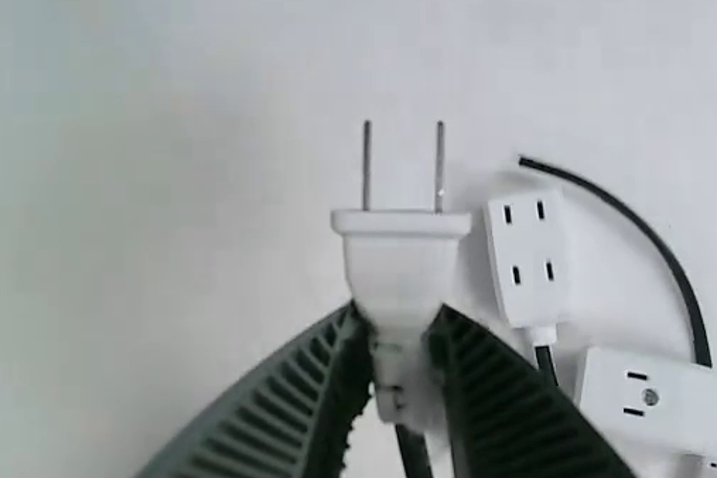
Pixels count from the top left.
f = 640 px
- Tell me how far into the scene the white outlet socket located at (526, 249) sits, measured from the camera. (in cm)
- 24.7 cm
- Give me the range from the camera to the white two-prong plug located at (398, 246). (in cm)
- 12.0 cm
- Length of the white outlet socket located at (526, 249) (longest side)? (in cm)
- 5.3 cm
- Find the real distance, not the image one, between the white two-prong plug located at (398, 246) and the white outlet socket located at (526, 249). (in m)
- 0.137 m
